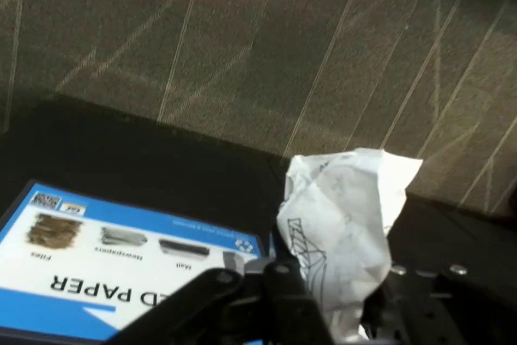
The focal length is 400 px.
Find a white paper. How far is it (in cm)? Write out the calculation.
Pixel: (346, 186)
Opposite edges: (277, 220), (389, 254)
Apparent span = √((389 - 277)² + (254 - 220)²) = 117 px
True span ≈ 4.0 cm
Distance = focal length · true span / apparent span = 400 · 4.0 / 117 = 13.7 cm
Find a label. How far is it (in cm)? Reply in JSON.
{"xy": [86, 258], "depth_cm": 37.8}
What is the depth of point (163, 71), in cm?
83.6
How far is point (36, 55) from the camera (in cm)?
79.7
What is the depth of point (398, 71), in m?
0.892
